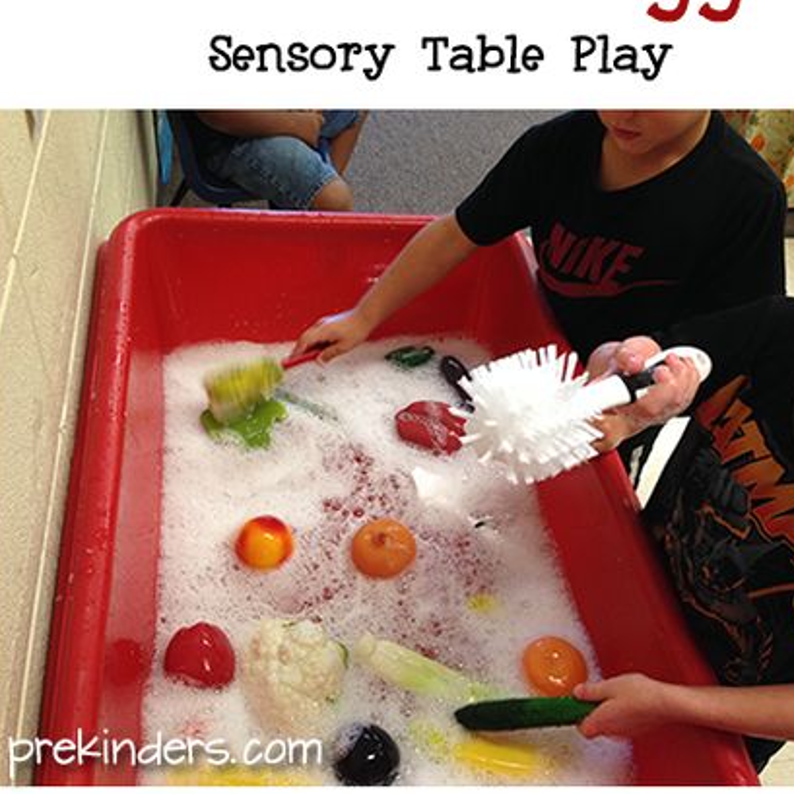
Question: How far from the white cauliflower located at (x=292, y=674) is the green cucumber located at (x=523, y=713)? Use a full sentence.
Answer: The actual distance between the green cucumber located at (x=523, y=713) and the white cauliflower located at (x=292, y=674) is close to 0.21m.

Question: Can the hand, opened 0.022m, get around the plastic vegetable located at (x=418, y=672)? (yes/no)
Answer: No

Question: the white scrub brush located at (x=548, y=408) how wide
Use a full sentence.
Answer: To fit around the white scrub brush located at (x=548, y=408), the fingers should spread 0.10m.

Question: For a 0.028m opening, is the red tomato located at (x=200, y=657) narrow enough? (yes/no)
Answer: No

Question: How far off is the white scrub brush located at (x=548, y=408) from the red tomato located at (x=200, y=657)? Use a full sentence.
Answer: The actual distance between the red tomato located at (x=200, y=657) and the white scrub brush located at (x=548, y=408) is close to 0.41m.

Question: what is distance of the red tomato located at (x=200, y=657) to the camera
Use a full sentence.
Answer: The red tomato located at (x=200, y=657) sits 1.37m from the camera.

